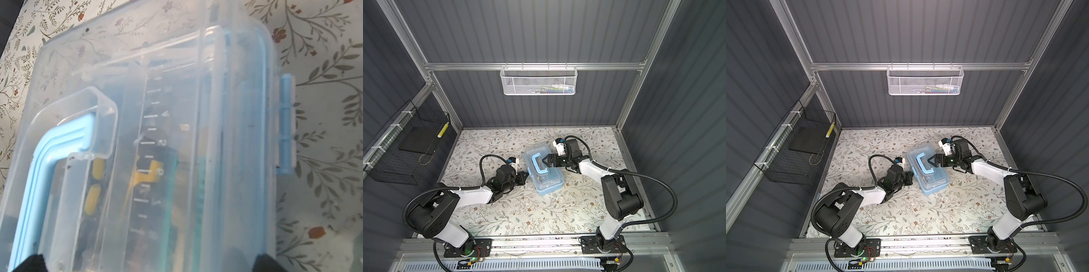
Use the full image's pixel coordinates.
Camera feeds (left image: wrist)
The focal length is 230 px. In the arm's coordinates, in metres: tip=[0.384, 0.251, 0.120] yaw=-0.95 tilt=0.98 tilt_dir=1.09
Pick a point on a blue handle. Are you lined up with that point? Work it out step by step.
Blue handle: at (37, 192)
Going straight down, the gripper lands at: (225, 249)
Gap right in the picture ≈ -0.072 m
Gap up in the picture ≈ 0.034 m
Picture right, in the arm's axes = (cos(yaw), sin(yaw)) = (cos(-0.95), sin(-0.95)) = (0.582, -0.813)
Picture up, in the arm's axes = (-sin(yaw), cos(yaw)) = (0.813, 0.582)
Move = gap right × picture right + gap up × picture up = -0.072 × (0.582, -0.813) + 0.034 × (0.813, 0.582) = (-0.014, 0.078) m
New position = tip + move = (0.384, 0.251) + (-0.014, 0.078) = (0.370, 0.329) m
Distance to move = √((-0.014)² + 0.078²) = 0.079 m
Lined up (within 0.02 m)? 0.079 ≥ 0.02, so no
